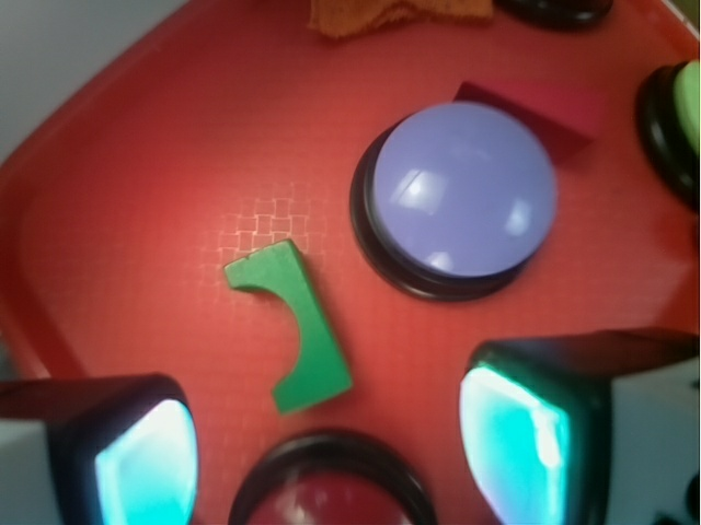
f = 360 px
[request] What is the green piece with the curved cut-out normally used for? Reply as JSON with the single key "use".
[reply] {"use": "building things in play, such as arches or bridges"}
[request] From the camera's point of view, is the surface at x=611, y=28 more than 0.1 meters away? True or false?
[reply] True.
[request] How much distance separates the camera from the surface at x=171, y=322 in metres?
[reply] 0.167 meters.
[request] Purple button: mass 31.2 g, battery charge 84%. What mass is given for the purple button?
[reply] 31.2 g
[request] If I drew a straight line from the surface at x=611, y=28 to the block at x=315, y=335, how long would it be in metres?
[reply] 0.236 meters.
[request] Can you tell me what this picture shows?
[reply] It shows a red tray holding round, coloured buttons with black bases and some blocks, with a gripper's two glowing fingertips at the bottom.
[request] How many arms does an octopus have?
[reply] An octopus has eight arms.
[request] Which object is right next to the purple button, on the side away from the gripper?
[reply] A pinkish-red block is right next to the purple button.
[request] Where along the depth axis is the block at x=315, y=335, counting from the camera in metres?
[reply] 0.133 meters.
